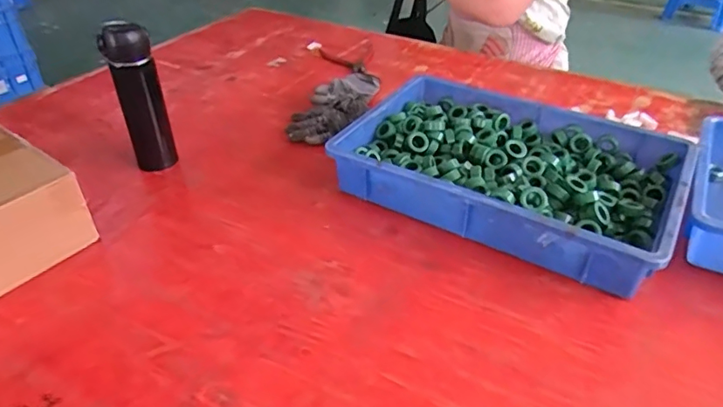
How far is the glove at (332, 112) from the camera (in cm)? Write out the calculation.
Edges: (288, 138), (374, 75)
True size ≈ 19.6 cm
Size in the image = √((374 - 288)² + (138 - 75)²) = 107 px
Focal length ≈ 530 px
Distance = focal length · true size / size in the image = 530 · 19.6 / 107 = 97.1 cm
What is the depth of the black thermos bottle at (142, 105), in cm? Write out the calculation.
Edges: (114, 20), (165, 169)
True size ≈ 22.6 cm
Size in the image = √((165 - 114)² + (169 - 20)²) = 157 px
Distance = focal length · true size / size in the image = 530 · 22.6 / 157 = 76.3 cm
